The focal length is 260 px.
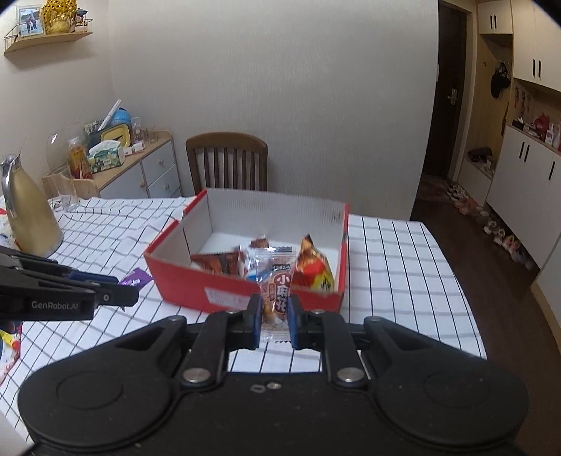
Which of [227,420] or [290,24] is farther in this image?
[290,24]

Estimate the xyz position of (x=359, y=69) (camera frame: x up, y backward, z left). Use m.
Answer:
(0.722, -0.895, -0.358)

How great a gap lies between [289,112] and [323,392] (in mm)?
1178

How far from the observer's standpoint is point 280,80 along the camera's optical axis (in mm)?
976

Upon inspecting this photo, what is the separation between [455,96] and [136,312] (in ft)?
10.36

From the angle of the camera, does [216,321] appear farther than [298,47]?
No

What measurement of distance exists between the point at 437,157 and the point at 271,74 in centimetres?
239.2

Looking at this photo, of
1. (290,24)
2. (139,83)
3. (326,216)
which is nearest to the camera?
(326,216)

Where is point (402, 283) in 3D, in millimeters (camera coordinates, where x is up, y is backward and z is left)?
(-79, -422, -226)

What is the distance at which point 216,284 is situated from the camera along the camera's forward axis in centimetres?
32.0

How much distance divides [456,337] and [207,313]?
400mm

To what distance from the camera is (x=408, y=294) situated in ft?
1.32

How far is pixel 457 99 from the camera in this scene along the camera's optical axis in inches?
78.53

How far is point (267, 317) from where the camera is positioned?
13.2cm

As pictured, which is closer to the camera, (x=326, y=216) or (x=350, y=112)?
(x=326, y=216)

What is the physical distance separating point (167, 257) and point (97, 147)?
2.657ft

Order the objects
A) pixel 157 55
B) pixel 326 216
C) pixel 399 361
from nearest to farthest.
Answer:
pixel 399 361
pixel 326 216
pixel 157 55

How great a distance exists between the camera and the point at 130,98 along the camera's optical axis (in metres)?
1.06

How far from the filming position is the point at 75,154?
2.253 feet

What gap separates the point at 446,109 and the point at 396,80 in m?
1.93

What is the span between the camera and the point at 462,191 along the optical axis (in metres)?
2.17

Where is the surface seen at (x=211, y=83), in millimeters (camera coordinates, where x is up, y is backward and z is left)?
(711, -1009, 292)

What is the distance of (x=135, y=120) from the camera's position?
41.08 inches
